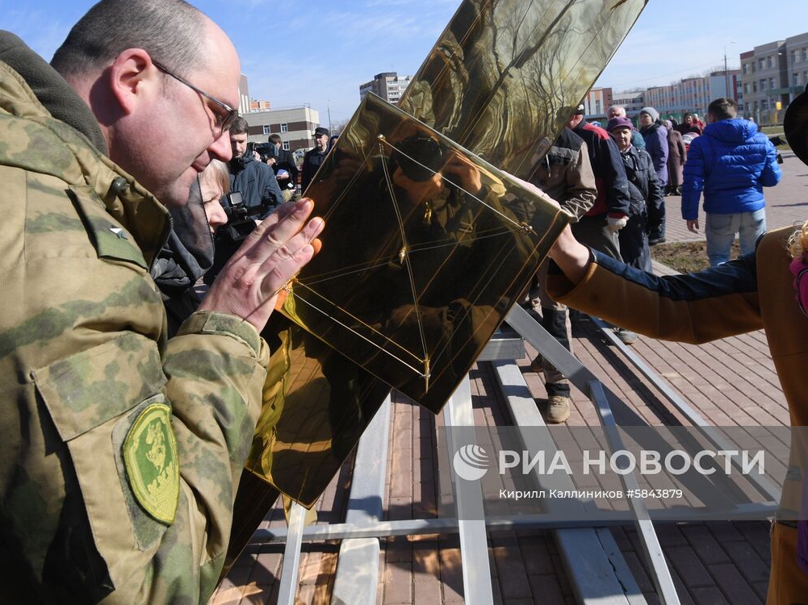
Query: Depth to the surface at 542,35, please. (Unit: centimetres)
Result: Approx. 99 cm.
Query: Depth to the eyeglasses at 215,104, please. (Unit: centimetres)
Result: Approx. 114 cm.
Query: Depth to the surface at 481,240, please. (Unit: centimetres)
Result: Approx. 100 cm.
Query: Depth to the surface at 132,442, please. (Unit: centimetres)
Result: Approx. 83 cm.
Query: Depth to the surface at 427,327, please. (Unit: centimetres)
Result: Approx. 103 cm.
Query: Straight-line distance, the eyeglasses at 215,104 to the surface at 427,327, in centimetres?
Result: Approx. 44 cm.
